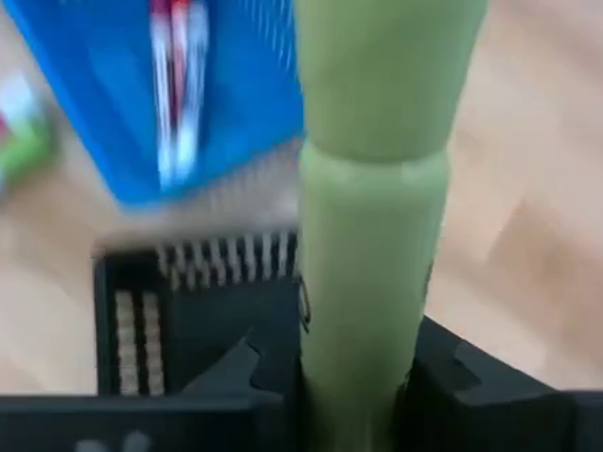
Question: Along the viewing direction, how far away is the spot at column 573, row 11?
Answer: Close to 26 cm.

Question: How far back from the lens is the green marker located at column 367, row 180?
Answer: The depth is 5 cm.

Question: Guess how far the spot at column 526, row 336 is from the lens.
Answer: About 22 cm.

Question: Depth of the spot at column 485, row 259 from the viewer?
Answer: I'd estimate 23 cm.

Question: distance from the spot at column 526, row 336 to the green marker located at column 367, row 180?
Answer: Around 21 cm.

Question: Tell me the distance from the camera to the spot at column 565, row 239.
Answer: Around 23 cm.

